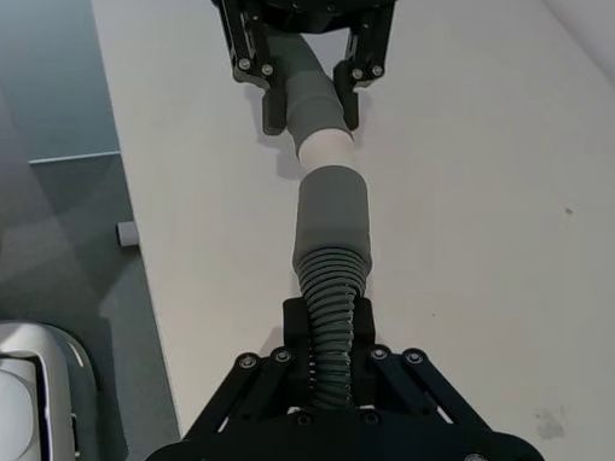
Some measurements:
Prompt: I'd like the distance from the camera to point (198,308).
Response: Maybe 254 mm.

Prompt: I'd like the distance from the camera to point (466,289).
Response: Maybe 283 mm.

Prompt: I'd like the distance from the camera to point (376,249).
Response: Maybe 291 mm.

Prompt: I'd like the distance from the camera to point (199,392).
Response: Maybe 228 mm.

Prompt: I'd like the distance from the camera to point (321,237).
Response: Maybe 178 mm.

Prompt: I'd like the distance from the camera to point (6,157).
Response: Maybe 1081 mm.

